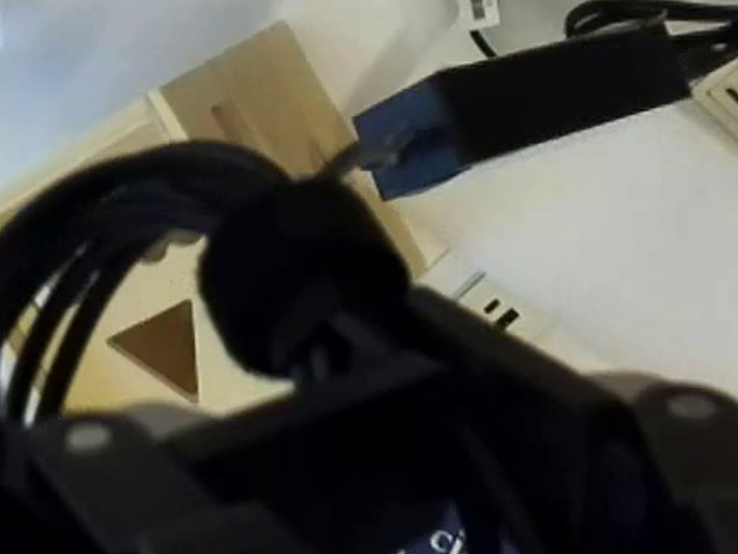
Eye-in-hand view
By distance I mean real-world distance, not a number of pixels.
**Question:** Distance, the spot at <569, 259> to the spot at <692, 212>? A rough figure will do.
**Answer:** around 57 mm

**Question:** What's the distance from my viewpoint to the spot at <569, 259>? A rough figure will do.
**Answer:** around 593 mm

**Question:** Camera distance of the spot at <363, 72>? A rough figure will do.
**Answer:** around 584 mm

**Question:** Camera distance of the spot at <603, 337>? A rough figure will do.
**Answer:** around 604 mm

